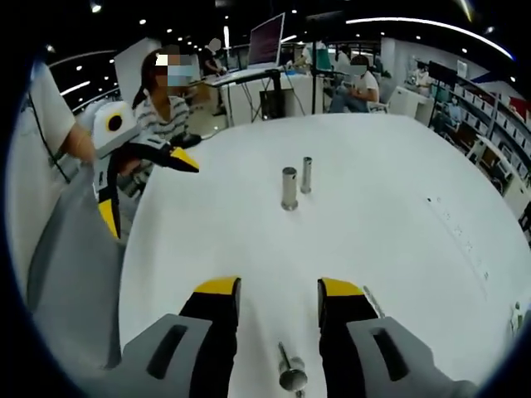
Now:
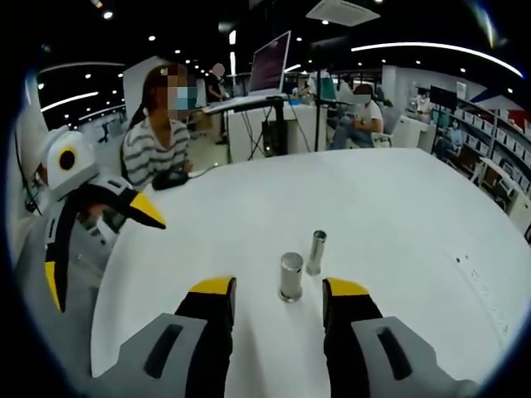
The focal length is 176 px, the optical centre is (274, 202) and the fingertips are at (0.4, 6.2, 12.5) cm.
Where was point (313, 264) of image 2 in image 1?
[305, 186]
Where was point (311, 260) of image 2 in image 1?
[303, 183]
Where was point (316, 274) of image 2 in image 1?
[309, 192]
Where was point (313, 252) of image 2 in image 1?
[304, 176]
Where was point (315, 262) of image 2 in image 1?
[306, 184]
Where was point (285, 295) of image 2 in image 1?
[286, 204]
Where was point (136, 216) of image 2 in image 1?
[175, 165]
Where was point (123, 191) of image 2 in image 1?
[163, 146]
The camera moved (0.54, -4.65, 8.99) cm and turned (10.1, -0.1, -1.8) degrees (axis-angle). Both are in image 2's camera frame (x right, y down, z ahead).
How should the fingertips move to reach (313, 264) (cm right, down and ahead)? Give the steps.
In image 1: (305, 186)
Lens distortion: too large to triangulate
Depth ≈ 18.7 cm
Right of the camera ≈ 4.4 cm
Down from the camera ≈ 7.1 cm
Offset = (right, down, depth) - fingertips = (4.4, 7.1, 18.7) - (0.4, 6.2, 12.5) = (4.0, 0.9, 6.2) cm
Between the fingers? no
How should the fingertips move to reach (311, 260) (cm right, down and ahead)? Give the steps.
In image 1: (303, 183)
Lens distortion: too large to triangulate
Depth ≈ 18.5 cm
Right of the camera ≈ 4.1 cm
Down from the camera ≈ 6.5 cm
Offset = (right, down, depth) - fingertips = (4.1, 6.5, 18.5) - (0.4, 6.2, 12.5) = (3.7, 0.3, 6.0) cm
Between the fingers? no
